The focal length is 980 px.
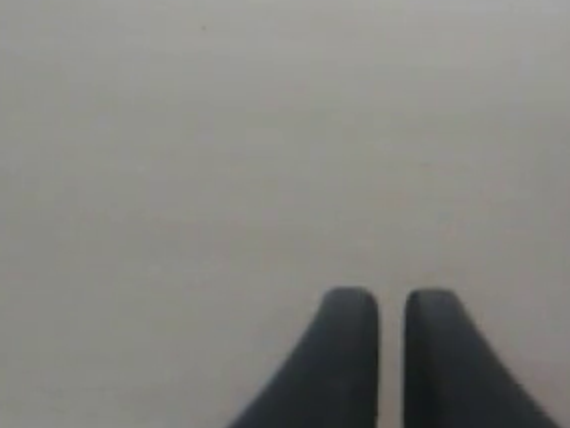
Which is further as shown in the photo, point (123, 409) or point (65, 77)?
point (65, 77)

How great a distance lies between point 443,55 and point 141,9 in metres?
0.151

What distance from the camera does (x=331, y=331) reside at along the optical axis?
0.101m

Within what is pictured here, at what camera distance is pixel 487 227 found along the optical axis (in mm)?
330

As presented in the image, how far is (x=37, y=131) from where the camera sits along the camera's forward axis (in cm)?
39.5

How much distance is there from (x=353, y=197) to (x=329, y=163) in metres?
0.024

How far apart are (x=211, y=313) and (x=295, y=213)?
0.179 ft

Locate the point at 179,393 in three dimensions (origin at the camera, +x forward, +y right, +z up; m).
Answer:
(0.281, -0.028, -0.049)

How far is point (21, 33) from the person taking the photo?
467mm

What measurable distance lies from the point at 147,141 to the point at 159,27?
0.337 feet

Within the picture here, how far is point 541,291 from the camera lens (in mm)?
303

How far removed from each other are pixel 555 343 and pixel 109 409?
12.6cm

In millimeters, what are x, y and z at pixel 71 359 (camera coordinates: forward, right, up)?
(294, -60, -40)

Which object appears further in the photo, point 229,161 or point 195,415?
point 229,161

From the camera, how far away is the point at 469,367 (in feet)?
0.311

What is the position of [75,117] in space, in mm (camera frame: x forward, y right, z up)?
(403, -83, 39)

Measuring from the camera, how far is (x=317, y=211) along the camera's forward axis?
0.343 meters

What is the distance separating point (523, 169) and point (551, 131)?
0.031 m

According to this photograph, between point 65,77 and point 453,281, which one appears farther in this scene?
point 65,77

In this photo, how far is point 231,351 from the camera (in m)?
0.292

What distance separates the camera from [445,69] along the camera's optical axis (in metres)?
0.423
